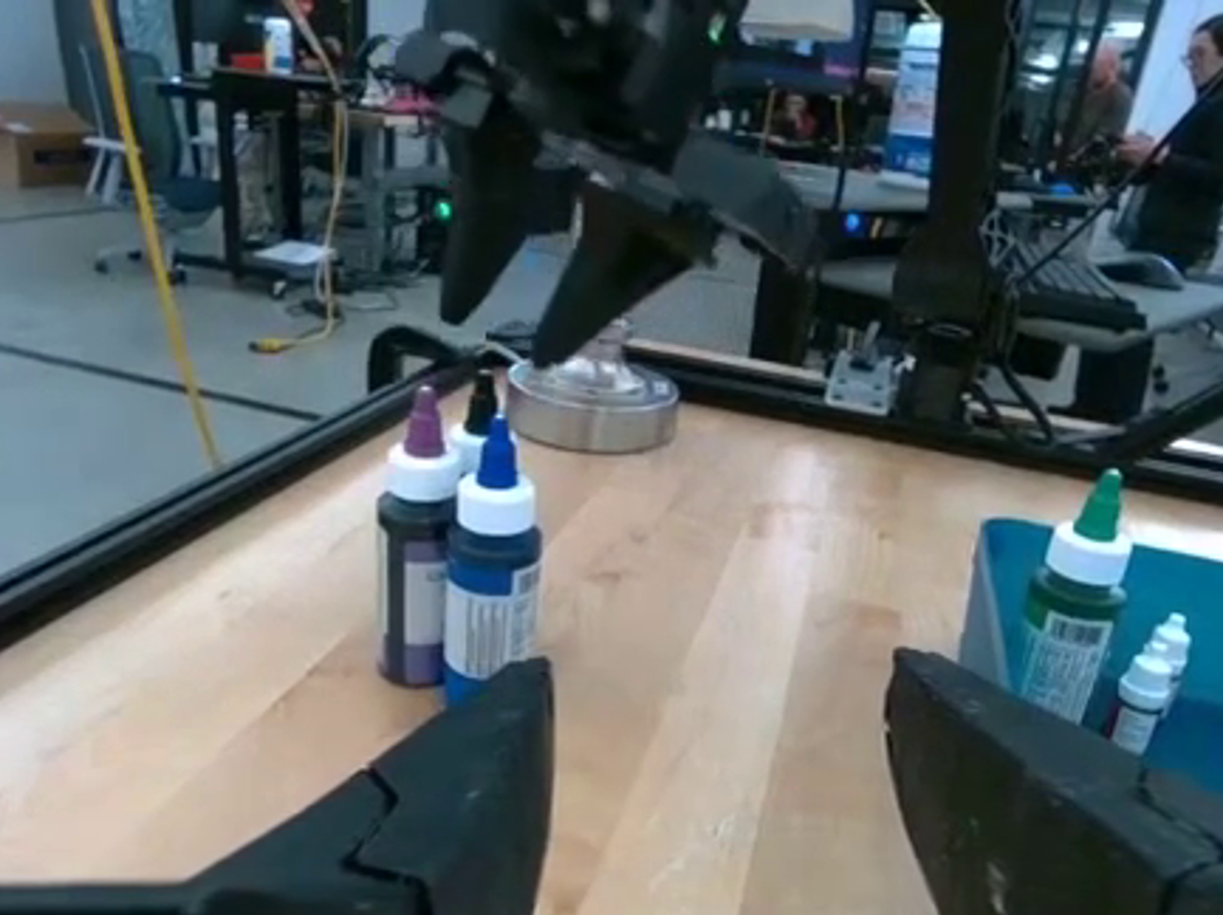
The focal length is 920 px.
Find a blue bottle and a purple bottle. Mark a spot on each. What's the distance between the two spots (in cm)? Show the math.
Blue bottle: pixel (492, 549), depth ≈ 32.2 cm
Purple bottle: pixel (416, 509), depth ≈ 33.8 cm
Difference in the image plane ≈ 3.4 cm
Depth difference = 33.8 − 32.2 = 1.6 cm
Total distance = √(difference in the image plane² + depth difference²) = √(3.4² + 1.6²) = 3.8 cm
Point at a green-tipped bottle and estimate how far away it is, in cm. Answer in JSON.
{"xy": [1077, 588], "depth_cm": 32.6}
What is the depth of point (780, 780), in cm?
34.0
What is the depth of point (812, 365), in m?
1.090
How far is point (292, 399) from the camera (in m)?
2.831
